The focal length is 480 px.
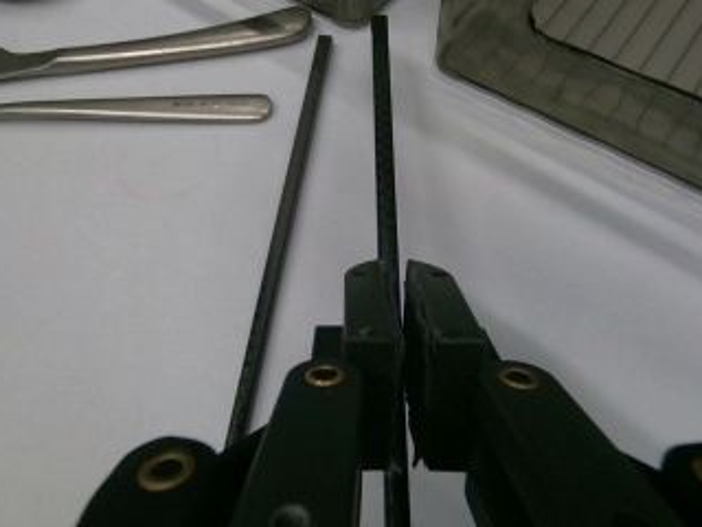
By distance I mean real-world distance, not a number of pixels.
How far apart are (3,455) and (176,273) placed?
70 mm

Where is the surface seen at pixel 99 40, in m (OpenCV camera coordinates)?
(-0.111, -0.099, 0.208)

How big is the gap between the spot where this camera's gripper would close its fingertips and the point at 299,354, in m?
0.042

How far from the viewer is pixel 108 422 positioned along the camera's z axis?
5.37 inches

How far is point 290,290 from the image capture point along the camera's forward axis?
0.150 metres

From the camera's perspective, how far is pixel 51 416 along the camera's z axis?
138 mm

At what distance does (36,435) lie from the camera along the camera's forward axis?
0.136 meters

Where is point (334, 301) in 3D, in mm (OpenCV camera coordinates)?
(-5, 12, 148)

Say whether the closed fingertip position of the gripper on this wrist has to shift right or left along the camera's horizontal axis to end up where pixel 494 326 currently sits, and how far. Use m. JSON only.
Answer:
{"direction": "right", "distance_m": 0.035}

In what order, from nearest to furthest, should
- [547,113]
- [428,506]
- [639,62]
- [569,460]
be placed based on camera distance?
[569,460], [428,506], [639,62], [547,113]

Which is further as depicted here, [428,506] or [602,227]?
[602,227]

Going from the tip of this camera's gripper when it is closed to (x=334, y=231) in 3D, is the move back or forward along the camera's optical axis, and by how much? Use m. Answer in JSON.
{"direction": "forward", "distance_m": 0.046}

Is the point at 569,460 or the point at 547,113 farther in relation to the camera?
the point at 547,113

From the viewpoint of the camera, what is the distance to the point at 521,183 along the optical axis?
16.2 cm

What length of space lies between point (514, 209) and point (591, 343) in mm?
48

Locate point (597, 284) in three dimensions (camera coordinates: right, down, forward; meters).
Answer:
(0.075, 0.006, 0.145)

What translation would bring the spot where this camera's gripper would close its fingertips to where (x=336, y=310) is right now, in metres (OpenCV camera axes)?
(-0.012, 0.008, 0.034)

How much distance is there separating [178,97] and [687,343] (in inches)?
7.60

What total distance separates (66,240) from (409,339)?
136mm

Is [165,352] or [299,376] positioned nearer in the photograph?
[299,376]

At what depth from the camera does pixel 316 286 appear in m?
0.151

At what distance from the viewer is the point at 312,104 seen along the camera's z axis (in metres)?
0.182

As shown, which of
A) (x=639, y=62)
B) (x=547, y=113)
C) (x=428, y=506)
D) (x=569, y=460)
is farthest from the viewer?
(x=547, y=113)

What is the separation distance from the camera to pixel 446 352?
0.071 meters

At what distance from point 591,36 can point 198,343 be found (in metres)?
0.150

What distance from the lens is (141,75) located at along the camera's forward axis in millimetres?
197

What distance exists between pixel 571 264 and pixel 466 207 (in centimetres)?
3.7
